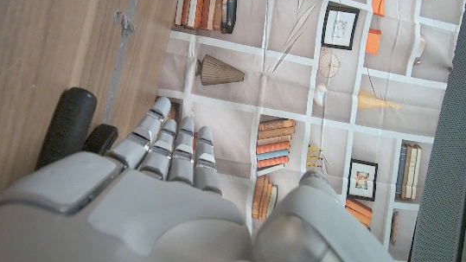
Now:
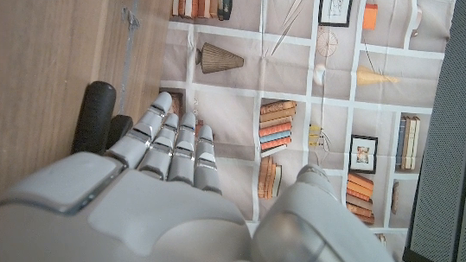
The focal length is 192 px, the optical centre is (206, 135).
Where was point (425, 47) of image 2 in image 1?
[428, 75]
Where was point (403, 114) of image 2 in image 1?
[404, 141]
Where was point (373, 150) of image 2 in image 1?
[373, 177]
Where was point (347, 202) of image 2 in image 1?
hidden
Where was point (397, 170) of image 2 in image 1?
[397, 199]
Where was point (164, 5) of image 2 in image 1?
[166, 13]
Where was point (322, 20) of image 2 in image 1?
[326, 41]
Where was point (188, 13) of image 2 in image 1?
[191, 24]
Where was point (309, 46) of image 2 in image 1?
[311, 66]
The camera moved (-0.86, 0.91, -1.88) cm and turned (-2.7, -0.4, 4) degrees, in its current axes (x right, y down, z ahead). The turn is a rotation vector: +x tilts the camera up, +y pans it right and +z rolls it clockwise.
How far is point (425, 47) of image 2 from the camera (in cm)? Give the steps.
In image 1: (428, 75)
Lens distortion: small, but non-square pixels can throw off triangulation
Depth ~ 57.8 cm
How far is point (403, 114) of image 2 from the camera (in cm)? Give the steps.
In image 1: (404, 141)
Lens distortion: small
Corrected for the turn = (404, 141) rotated by (2.7, 0.4, -4) degrees = (407, 118)
Shift in x = 407 - 403 = 4 px, too small to triangulate
Depth ~ 59.1 cm
